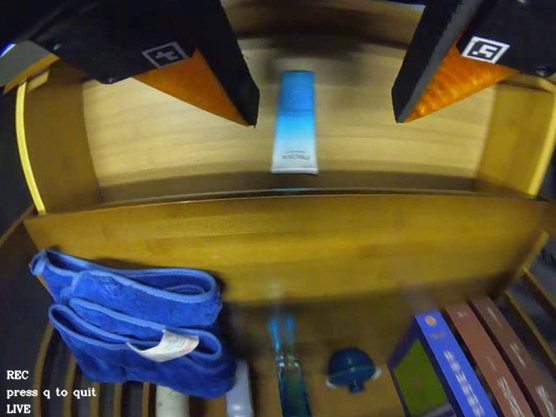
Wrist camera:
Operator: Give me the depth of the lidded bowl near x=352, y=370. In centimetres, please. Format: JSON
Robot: {"estimate_cm": 26.8}
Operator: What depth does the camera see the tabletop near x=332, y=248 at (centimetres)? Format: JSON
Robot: {"estimate_cm": 21.6}
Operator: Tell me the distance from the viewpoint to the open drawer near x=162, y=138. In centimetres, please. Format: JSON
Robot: {"estimate_cm": 25.8}
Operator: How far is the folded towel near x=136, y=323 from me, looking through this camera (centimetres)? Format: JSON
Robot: {"estimate_cm": 17.1}
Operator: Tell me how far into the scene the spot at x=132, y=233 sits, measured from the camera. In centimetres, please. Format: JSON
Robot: {"estimate_cm": 19.5}
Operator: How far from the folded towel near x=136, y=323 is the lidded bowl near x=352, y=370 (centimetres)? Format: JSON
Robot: {"estimate_cm": 24.8}
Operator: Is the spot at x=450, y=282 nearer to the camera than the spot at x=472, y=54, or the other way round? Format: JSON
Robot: {"estimate": "spot at x=472, y=54"}
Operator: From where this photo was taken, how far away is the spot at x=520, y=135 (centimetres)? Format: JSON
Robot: {"estimate_cm": 21.2}
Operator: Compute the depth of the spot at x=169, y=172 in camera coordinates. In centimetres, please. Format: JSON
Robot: {"estimate_cm": 27.8}
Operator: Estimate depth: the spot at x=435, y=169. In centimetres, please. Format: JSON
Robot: {"estimate_cm": 28.9}
